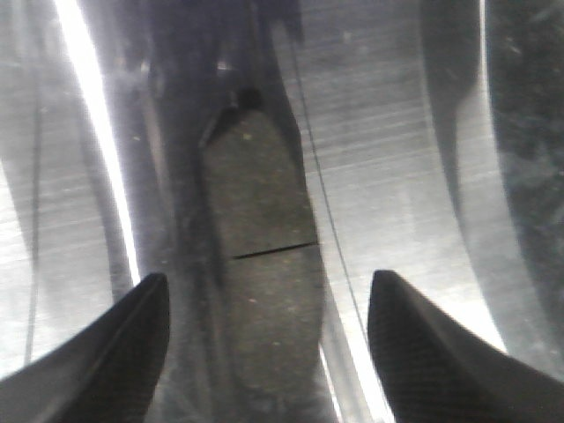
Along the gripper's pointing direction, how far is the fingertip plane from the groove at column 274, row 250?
1.7 inches.
